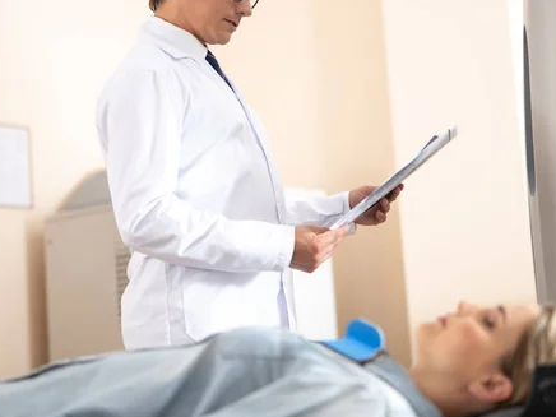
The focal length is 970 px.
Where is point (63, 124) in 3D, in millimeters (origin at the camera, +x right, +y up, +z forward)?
(-785, 307, 3535)

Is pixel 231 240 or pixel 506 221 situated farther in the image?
pixel 506 221

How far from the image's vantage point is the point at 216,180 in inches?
64.6

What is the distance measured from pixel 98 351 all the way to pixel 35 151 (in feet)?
2.51

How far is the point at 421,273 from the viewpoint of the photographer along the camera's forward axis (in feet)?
10.1

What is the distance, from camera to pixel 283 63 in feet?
12.5

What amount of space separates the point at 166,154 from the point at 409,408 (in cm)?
62

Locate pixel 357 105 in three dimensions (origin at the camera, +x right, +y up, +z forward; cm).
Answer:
(30, 38, 359)

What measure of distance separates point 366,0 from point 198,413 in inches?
105

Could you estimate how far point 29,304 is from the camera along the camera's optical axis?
3424mm

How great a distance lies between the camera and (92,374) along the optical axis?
1.19 m

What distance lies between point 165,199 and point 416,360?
1.68 feet

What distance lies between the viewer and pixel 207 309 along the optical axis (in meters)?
1.61

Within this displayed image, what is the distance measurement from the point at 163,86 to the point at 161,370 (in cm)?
58

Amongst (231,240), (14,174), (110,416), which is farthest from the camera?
(14,174)

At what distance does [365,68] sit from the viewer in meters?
3.58

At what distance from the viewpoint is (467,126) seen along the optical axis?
9.97 feet

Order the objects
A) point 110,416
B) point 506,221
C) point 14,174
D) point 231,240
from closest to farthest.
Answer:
point 110,416, point 231,240, point 506,221, point 14,174

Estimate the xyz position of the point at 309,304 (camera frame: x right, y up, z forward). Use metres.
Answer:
(0.10, -0.31, 3.18)

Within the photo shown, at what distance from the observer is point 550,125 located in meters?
1.70

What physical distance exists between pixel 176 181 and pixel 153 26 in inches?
12.9

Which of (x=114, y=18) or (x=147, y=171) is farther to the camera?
(x=114, y=18)

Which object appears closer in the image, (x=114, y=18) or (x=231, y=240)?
(x=231, y=240)
